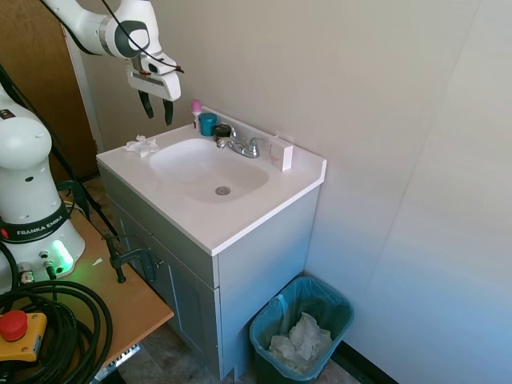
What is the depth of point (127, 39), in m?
0.75
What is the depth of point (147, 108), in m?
1.01
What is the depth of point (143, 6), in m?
0.79
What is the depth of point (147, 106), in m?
1.01
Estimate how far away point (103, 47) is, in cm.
77.4
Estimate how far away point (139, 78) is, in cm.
94.5
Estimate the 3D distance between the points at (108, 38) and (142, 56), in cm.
11.4
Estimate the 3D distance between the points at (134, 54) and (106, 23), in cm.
8.5
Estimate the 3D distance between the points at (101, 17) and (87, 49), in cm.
9.1
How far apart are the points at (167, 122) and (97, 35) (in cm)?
29.8
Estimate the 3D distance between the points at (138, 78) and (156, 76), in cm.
10.7
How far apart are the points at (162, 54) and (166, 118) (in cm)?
18.3
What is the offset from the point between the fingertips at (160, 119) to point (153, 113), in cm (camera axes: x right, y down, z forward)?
-2.9, -2.5, 1.6
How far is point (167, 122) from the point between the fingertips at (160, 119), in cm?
5.2
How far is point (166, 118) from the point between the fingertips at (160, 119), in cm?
5.2
